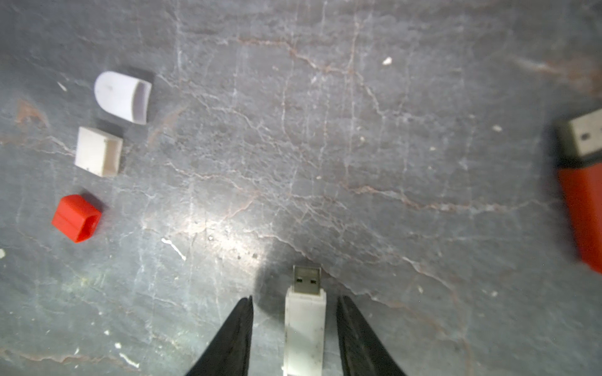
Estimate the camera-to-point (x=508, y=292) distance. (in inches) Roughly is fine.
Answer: 3 inches
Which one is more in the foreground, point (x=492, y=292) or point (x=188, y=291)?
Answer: point (x=492, y=292)
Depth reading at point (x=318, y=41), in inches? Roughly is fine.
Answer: 3 inches
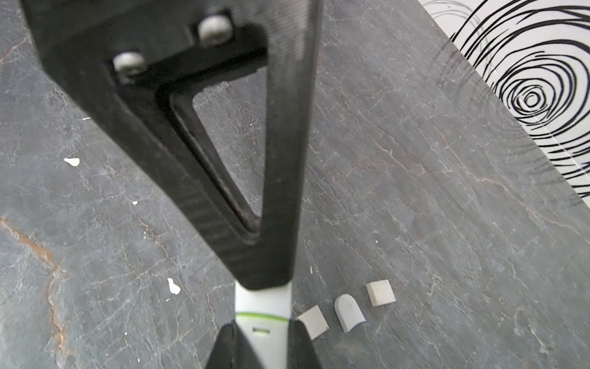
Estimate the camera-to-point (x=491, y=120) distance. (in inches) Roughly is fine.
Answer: 18 inches
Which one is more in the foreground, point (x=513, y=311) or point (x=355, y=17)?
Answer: point (x=513, y=311)
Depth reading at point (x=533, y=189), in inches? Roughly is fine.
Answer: 16 inches
